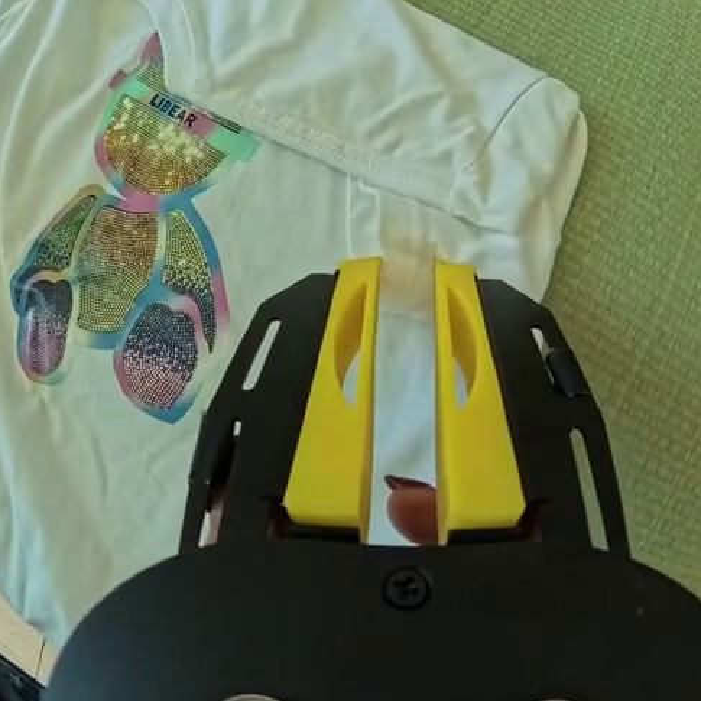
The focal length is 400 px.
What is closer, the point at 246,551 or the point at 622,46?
the point at 246,551

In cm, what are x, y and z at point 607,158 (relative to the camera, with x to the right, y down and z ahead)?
(15.3, -11.1, 19.0)

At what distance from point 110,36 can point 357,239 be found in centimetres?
25.2

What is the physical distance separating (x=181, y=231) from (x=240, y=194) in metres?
0.041

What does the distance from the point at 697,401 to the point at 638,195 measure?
13.7 centimetres

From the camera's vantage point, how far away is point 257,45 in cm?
20.5

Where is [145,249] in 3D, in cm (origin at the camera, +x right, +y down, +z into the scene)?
(-12.2, -5.4, 21.8)

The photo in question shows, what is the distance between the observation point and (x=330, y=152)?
8.08 inches

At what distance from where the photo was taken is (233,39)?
206mm

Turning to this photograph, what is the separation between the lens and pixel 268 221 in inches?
8.29

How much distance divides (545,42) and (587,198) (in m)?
0.112

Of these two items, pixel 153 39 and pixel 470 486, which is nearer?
pixel 470 486

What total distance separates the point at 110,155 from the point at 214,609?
26.8 cm

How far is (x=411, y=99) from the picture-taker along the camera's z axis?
0.198 m

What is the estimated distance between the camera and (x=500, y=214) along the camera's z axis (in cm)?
19.5

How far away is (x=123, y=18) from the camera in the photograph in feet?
0.699

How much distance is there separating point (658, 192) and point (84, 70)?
0.410m

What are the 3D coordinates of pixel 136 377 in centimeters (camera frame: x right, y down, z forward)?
(-12.4, 1.9, 22.1)

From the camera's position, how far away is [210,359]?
217mm

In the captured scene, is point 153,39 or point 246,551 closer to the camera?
point 246,551

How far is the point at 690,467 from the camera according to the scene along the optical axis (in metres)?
0.197
